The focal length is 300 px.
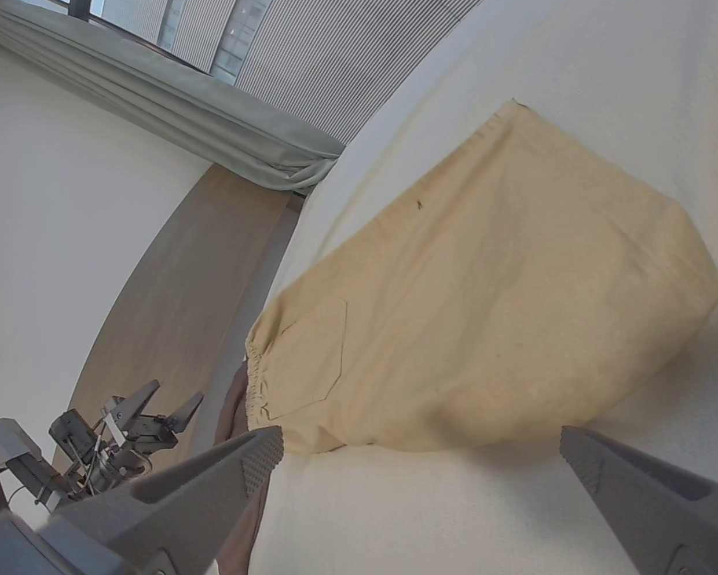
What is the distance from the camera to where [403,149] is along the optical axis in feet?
1.502

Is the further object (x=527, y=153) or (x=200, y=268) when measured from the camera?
(x=200, y=268)

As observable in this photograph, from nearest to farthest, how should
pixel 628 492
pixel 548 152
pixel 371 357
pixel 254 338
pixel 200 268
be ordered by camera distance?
1. pixel 628 492
2. pixel 548 152
3. pixel 371 357
4. pixel 254 338
5. pixel 200 268

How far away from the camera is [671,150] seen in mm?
85

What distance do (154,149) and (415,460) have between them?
1580 mm

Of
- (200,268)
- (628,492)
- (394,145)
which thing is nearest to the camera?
(628,492)

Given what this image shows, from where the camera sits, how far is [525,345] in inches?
4.27

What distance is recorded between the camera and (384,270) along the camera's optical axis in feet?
0.967

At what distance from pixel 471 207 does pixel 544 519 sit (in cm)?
20.2

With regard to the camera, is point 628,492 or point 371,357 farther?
point 371,357

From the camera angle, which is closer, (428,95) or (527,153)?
(527,153)

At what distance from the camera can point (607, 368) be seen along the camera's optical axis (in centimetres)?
8.0

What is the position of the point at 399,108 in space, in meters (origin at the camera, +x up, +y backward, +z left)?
(0.439, -0.665, -0.087)

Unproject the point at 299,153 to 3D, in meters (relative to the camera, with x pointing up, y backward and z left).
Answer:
(0.559, -1.212, 0.264)

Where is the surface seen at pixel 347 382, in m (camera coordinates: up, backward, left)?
(-0.076, -0.238, 0.011)

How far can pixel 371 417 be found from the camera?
0.607 ft

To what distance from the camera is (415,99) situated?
577 mm

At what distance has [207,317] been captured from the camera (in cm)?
100.9

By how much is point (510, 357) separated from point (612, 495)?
6.7cm

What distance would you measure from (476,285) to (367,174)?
0.472m

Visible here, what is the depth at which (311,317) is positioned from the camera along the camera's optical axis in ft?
1.232

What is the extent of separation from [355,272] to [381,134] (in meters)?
0.490

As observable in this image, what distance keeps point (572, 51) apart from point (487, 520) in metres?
0.353
